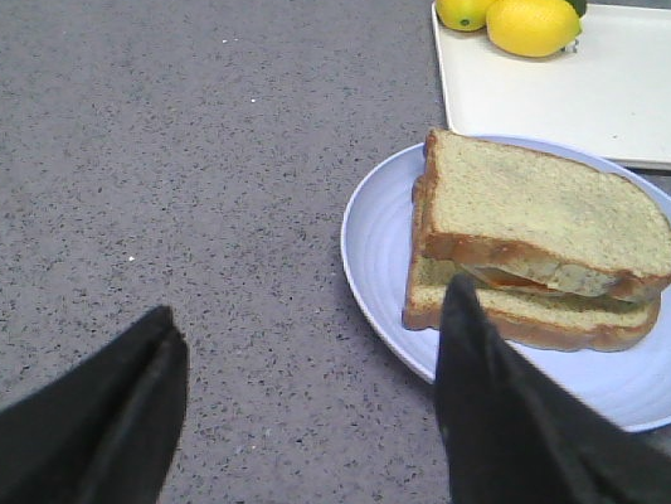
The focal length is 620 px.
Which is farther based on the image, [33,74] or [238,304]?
[33,74]

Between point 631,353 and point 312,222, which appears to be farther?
point 312,222

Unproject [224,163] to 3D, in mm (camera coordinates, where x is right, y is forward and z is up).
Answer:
(-81, 448, 65)

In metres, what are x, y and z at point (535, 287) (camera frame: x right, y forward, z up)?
(0.111, 0.346, -0.020)

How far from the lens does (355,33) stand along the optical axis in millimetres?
596

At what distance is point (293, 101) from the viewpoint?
50.9 centimetres

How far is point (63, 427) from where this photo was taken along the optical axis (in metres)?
0.074

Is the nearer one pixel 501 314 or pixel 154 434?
pixel 154 434

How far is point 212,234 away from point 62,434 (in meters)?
0.329

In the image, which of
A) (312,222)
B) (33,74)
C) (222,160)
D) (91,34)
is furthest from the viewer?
(91,34)

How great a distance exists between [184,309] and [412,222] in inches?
5.94

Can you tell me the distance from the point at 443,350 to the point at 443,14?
538 mm

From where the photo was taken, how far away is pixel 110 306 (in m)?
0.353

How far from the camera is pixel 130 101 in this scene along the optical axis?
0.495 meters

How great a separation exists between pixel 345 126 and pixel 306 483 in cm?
28.6

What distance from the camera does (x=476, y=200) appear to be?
1.128ft

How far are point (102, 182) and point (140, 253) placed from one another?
0.078 meters

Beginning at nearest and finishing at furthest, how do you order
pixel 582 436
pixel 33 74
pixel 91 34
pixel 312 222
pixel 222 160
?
pixel 582 436
pixel 312 222
pixel 222 160
pixel 33 74
pixel 91 34

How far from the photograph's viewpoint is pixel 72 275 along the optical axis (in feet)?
1.205

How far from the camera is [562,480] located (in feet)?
0.248

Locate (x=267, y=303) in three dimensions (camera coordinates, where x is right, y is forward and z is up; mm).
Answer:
(-40, 362, -30)

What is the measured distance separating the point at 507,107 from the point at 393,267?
0.219m

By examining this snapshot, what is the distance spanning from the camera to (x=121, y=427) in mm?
85
